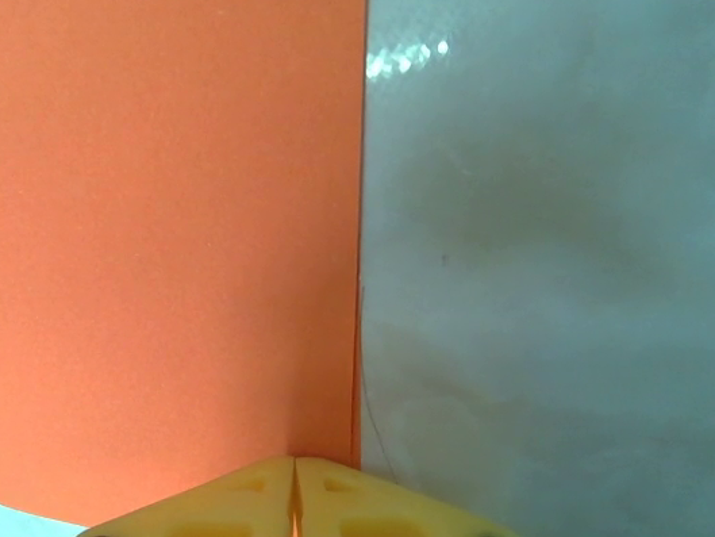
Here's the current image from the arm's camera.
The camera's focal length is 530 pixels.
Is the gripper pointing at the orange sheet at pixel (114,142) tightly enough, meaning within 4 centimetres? No
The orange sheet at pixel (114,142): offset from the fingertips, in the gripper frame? Left by 2.6 centimetres, up by 5.7 centimetres, forward by 0.7 centimetres
